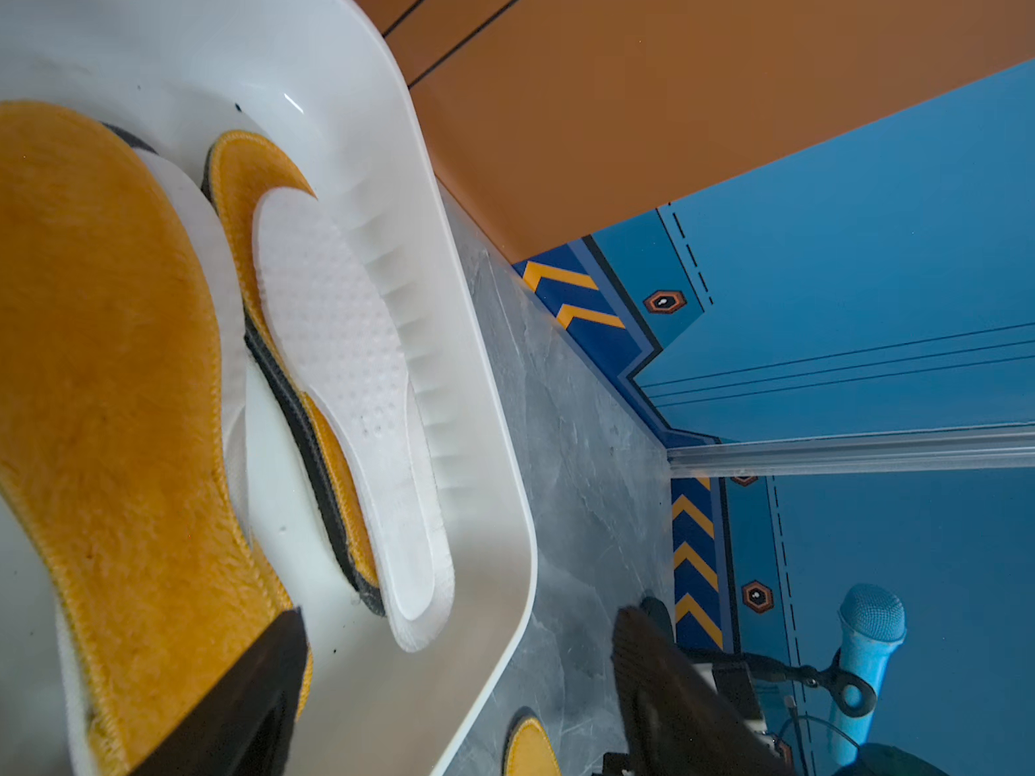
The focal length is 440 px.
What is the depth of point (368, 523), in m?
0.229
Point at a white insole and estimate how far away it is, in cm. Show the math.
Pixel: (329, 321)
Edges: (275, 188), (448, 614)
Size in the image = √((448 − 275)² + (614 − 188)²) = 460 px
Real size ≈ 23.5 cm
Depth = focal length × real size ÷ size in the image = 440 × 23.5 ÷ 460 = 22.5 cm
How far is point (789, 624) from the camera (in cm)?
68.4
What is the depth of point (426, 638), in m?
0.245
